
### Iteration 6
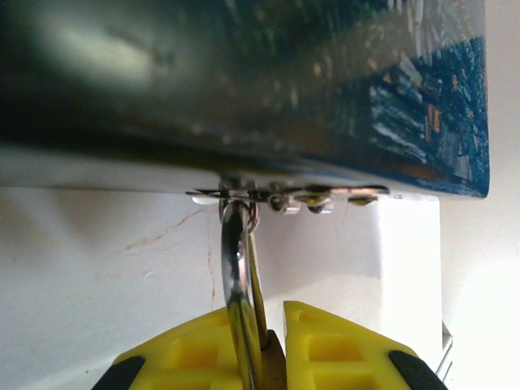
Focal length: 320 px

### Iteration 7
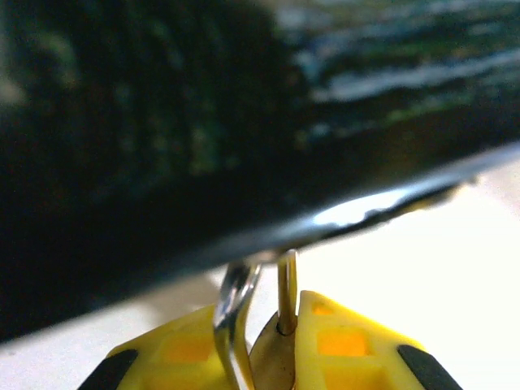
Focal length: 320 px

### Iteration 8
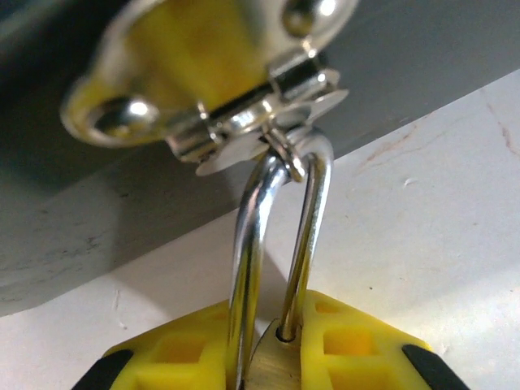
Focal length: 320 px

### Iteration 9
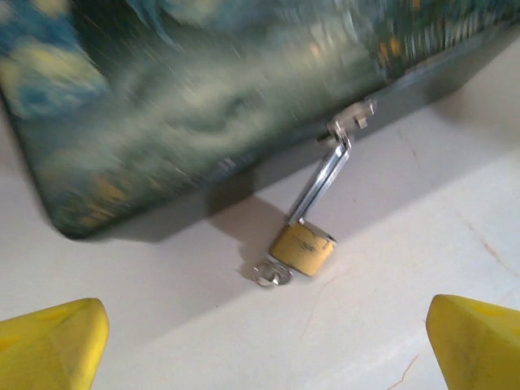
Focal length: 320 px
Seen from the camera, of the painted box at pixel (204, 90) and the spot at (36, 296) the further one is the spot at (36, 296).
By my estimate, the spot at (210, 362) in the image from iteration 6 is 6.0 cm from the camera.
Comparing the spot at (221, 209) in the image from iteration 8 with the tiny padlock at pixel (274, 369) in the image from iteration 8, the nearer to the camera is the tiny padlock at pixel (274, 369) in the image from iteration 8.
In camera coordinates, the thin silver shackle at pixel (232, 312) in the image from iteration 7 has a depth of 8.1 cm.
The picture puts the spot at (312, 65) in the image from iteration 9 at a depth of 12.4 cm.
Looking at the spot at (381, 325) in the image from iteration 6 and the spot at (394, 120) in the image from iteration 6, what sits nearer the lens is the spot at (394, 120) in the image from iteration 6.
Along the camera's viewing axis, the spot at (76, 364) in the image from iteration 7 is 9.8 cm out.
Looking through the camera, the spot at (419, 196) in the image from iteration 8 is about 9.1 cm away.
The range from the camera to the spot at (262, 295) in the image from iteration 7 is 11.2 cm.
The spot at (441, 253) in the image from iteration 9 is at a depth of 19.4 cm.
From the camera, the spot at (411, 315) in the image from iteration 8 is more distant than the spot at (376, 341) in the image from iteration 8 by 2.3 cm.
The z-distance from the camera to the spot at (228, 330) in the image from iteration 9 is 18.7 cm.
